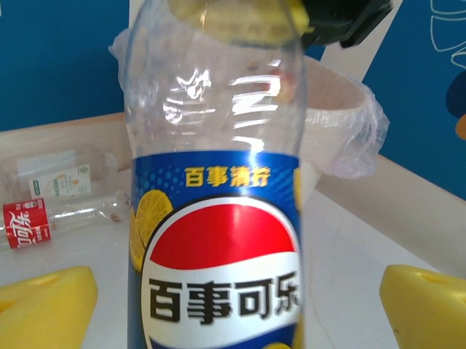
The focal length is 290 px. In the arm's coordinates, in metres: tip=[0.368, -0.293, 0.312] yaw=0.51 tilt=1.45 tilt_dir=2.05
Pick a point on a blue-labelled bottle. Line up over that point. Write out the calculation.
Blue-labelled bottle: at (218, 240)
Going straight down, the gripper lands at: (238, 280)
Offset right in the picture ~ -0.011 m
Offset up in the picture ~ -0.007 m, ignoring height (the point only appears above the landing spot because of the viewpoint)
Picture right, in the arm's axes = (cos(yaw), sin(yaw)) = (cos(0.51), sin(0.51)) = (0.873, 0.488)
Picture up, in the arm's axes = (-sin(yaw), cos(yaw)) = (-0.488, 0.873)
Move = offset right * picture right + offset up * picture up = -0.011 * (0.873, 0.488) + (-0.007) * (-0.488, 0.873) = (-0.006, -0.011) m
New position = tip + move = (0.368, -0.293) + (-0.006, -0.011) = (0.362, -0.304) m
Distance to move = sqrt((-0.006)**2 + (-0.011)**2) = 0.013 m
Already lined up (within 0.02 m)? 0.013 < 0.02, so yes
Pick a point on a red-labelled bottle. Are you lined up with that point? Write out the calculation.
Red-labelled bottle: at (29, 221)
Going straight down, the gripper lands at: (238, 280)
Offset right in the picture ~ -0.224 m
Offset up in the picture ~ 0.215 m
Picture right, in the arm's axes = (cos(yaw), sin(yaw)) = (cos(0.51), sin(0.51)) = (0.873, 0.488)
Picture up, in the arm's axes = (-sin(yaw), cos(yaw)) = (-0.488, 0.873)
Move = offset right * picture right + offset up * picture up = -0.224 * (0.873, 0.488) + 0.215 * (-0.488, 0.873) = (-0.300, 0.078) m
New position = tip + move = (0.368, -0.293) + (-0.300, 0.078) = (0.068, -0.215) m
Distance to move = sqrt((-0.300)**2 + 0.078**2) = 0.310 m
Lined up (within 0.02 m)? 0.310 >= 0.02, so no
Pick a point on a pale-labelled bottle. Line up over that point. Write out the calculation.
Pale-labelled bottle: at (58, 174)
Going straight down, the gripper lands at: (238, 280)
Offset right in the picture ~ -0.228 m
Offset up in the picture ~ 0.301 m
Picture right, in the arm's axes = (cos(yaw), sin(yaw)) = (cos(0.51), sin(0.51)) = (0.873, 0.488)
Picture up, in the arm's axes = (-sin(yaw), cos(yaw)) = (-0.488, 0.873)
Move = offset right * picture right + offset up * picture up = -0.228 * (0.873, 0.488) + 0.301 * (-0.488, 0.873) = (-0.346, 0.152) m
New position = tip + move = (0.368, -0.293) + (-0.346, 0.152) = (0.022, -0.141) m
Distance to move = sqrt((-0.346)**2 + 0.152**2) = 0.378 m
Already lined up (within 0.02 m)? 0.378 >= 0.02, so no
